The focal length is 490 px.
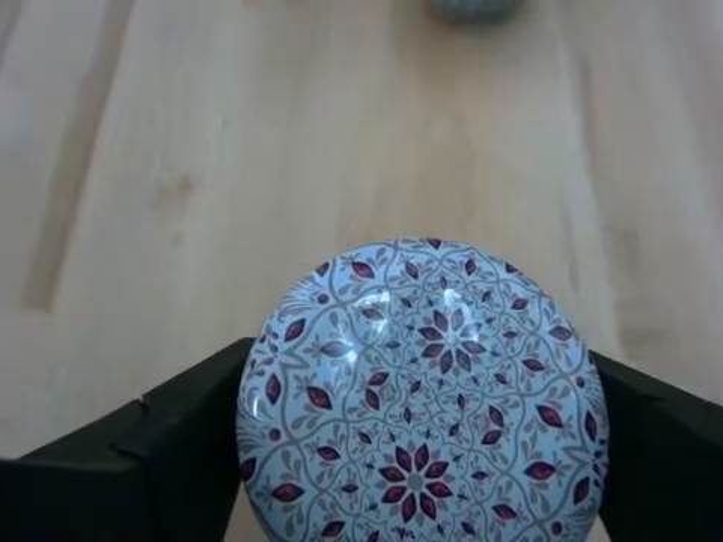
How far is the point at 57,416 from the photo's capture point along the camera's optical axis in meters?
0.151

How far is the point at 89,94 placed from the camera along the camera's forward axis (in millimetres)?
200

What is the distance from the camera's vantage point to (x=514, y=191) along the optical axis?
0.645 ft

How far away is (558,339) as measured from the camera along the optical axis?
84mm

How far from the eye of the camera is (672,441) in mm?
69

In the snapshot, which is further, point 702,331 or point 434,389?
point 702,331

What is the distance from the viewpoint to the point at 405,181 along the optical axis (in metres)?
0.195

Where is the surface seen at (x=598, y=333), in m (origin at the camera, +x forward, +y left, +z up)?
(0.175, -0.086, -0.023)

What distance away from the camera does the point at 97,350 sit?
159mm

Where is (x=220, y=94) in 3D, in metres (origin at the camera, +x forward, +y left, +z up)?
(0.205, 0.059, 0.074)

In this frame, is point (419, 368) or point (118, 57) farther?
point (118, 57)

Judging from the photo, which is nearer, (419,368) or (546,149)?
(419,368)

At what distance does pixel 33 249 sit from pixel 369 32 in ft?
0.548

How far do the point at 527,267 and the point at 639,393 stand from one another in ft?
0.361

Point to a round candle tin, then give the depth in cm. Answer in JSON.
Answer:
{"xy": [422, 395], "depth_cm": 8.1}

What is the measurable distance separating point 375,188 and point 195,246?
2.82 inches

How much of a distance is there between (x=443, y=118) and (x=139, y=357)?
0.497 feet

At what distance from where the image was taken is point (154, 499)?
0.062 m
